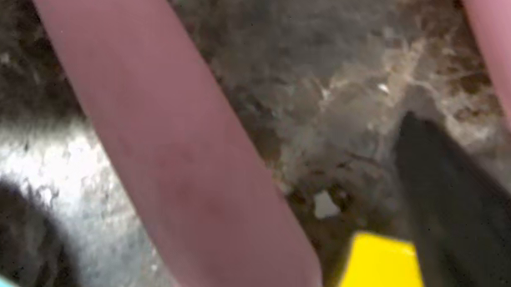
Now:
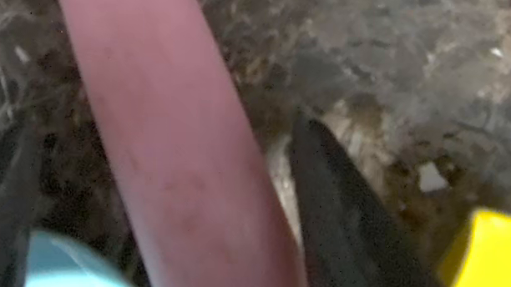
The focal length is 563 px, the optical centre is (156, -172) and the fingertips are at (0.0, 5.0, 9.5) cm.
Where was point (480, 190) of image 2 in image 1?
[369, 216]
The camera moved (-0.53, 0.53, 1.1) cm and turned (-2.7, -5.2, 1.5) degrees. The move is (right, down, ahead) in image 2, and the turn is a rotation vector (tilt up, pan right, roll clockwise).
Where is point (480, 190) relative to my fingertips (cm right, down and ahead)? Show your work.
Same point in image 1: (369, 216)
Lens distortion: small
Corrected for the turn = (369, 216) rotated by (2.7, 5.2, -1.5) degrees = (432, 186)
Shift in x = 432 - 480 = -48 px
Pixels from centre = 432 - 156 = 276 px
Depth = (focal length × move right - pixels from centre × move ahead) / shift = (563 × (-0.53) - 276 × 1.1) / (-48) = (-298.39 - 303.6) / (-48) = -601.99 / (-48) = 12.5 cm
Right of the camera ≈ 7.2 cm
Down from the camera ≈ 7.6 cm
Offset = (right, down, depth) - fingertips = (7.2, 7.6, 12.5) - (0.0, 5.0, 9.5) = (7.2, 2.6, 3.0) cm
Would the fingertips close on that exact spot? no
